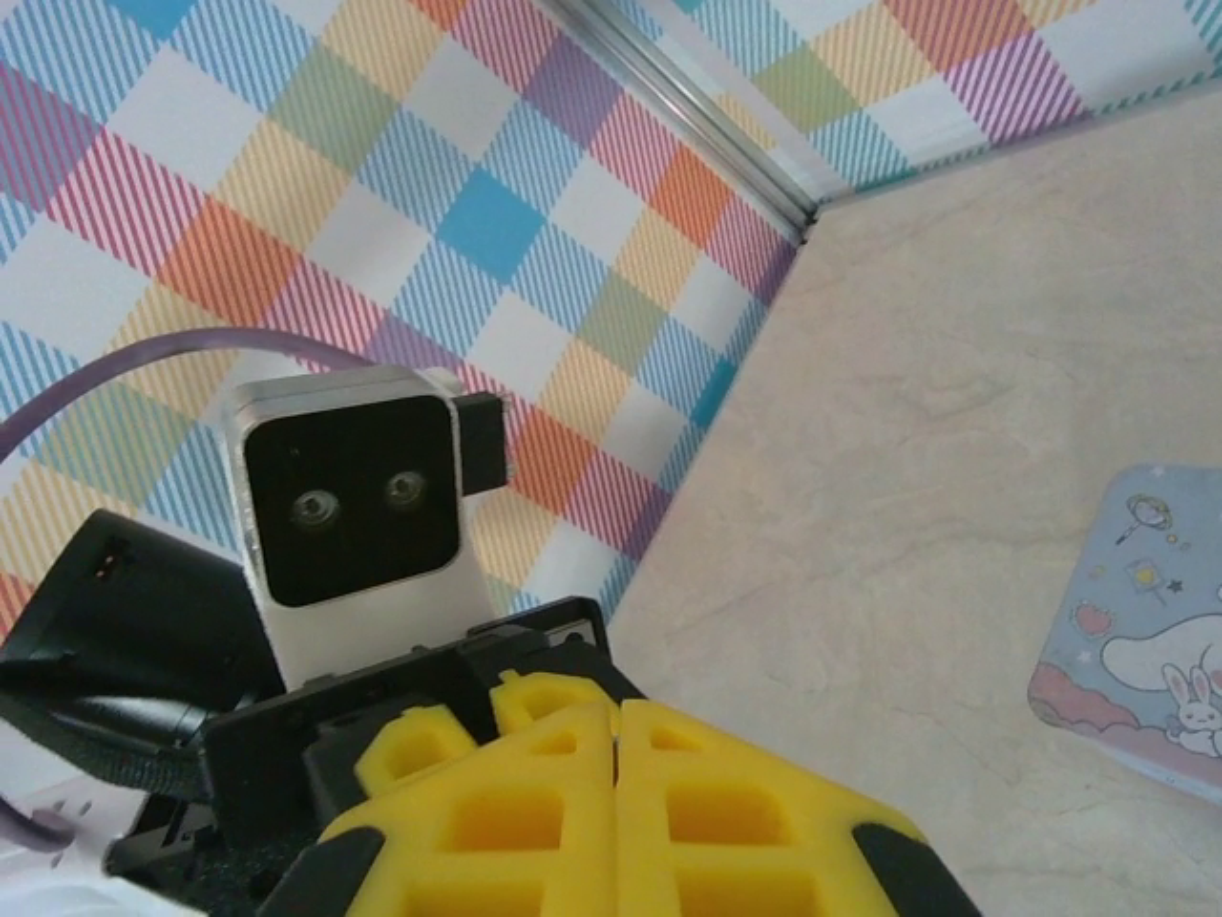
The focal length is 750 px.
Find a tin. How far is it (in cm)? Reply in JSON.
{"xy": [1137, 612], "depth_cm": 31.6}
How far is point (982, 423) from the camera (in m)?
0.525
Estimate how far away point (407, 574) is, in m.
0.167
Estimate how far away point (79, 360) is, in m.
0.610
